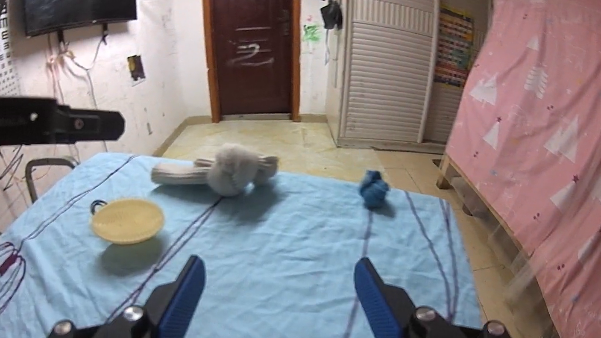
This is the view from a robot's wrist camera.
Can you tell me which is farther away, the light blue tablecloth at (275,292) or the shallow yellow basket?
Answer: The shallow yellow basket is the farther one.
What gripper opening do I need for the small blue crumpled wad?
Answer: Just about 1.3 inches.
If I'm looking through this camera, how far away is the small blue crumpled wad?
Answer: The depth is 10.6 inches.
Can you tell how far the dark door is from the camera?
Answer: Somewhere near 83.5 inches.
